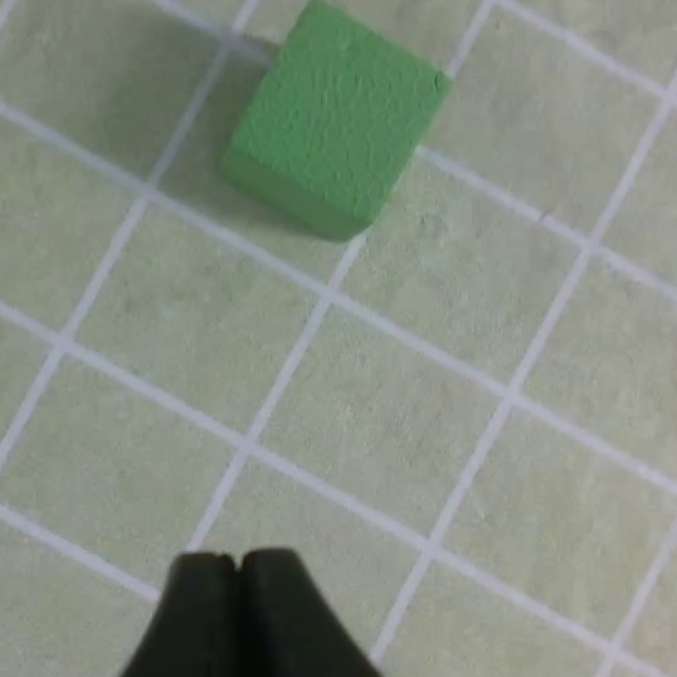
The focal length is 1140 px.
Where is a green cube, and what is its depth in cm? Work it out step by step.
Location: (332, 128)
Edge pixels: (262, 83), (405, 165)
Size in the image = √((405 − 262)² + (165 − 83)²) = 165 px
Real size ≈ 3.3 cm
Depth = focal length × real size ÷ size in the image = 1140 × 3.3 ÷ 165 = 22.8 cm
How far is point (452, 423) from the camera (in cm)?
26.6
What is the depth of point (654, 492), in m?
0.267
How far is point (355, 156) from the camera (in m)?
0.231
